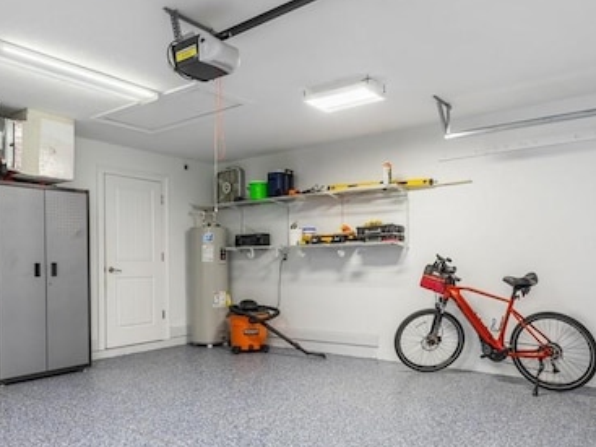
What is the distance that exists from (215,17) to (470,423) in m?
3.14

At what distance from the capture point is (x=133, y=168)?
20.3ft

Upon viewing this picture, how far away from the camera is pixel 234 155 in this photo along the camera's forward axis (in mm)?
6707

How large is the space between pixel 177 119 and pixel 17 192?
1.71 meters

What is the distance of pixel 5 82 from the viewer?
157 inches

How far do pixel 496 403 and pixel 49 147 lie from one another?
4708 mm

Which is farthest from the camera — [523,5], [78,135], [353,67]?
[78,135]

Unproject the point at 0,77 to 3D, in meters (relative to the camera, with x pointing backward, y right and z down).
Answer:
(-3.89, -2.37, -1.15)

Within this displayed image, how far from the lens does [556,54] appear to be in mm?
3525

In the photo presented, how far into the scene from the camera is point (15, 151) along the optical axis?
4.51 metres

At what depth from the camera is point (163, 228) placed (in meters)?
6.46

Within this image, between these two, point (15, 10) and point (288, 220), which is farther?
point (288, 220)

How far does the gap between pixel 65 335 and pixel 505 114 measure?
4.98 m

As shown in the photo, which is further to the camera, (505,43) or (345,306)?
(345,306)

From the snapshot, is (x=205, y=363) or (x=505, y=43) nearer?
(x=505, y=43)

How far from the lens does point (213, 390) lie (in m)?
4.06

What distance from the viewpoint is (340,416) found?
333 centimetres

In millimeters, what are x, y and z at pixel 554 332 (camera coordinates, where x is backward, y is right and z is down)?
(-4305, 2393, 1023)

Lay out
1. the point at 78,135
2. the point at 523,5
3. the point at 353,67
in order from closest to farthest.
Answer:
the point at 523,5
the point at 353,67
the point at 78,135

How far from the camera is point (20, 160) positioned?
14.9ft

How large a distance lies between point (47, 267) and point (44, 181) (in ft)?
2.96

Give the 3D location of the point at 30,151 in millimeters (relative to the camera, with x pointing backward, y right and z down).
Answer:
(-4629, -2572, -670)

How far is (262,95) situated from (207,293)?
3.00 m
